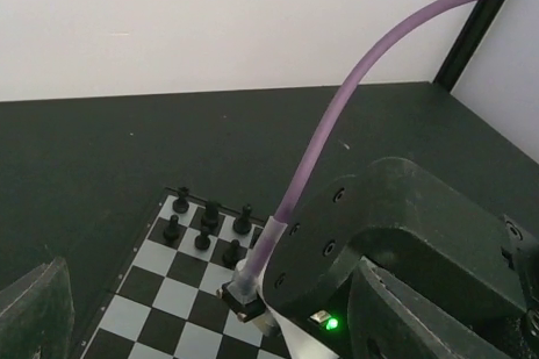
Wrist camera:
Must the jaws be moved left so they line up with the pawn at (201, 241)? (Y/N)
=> Y
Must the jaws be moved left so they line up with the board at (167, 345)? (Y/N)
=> Y
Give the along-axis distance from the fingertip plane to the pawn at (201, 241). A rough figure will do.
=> Roughly 0.28 m.
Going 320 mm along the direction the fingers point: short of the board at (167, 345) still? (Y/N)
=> N
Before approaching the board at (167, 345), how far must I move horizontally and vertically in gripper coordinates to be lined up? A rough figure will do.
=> Left by 0.04 m; down by 0.23 m.
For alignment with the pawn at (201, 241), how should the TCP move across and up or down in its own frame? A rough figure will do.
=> Left by 0.01 m; down by 0.21 m.
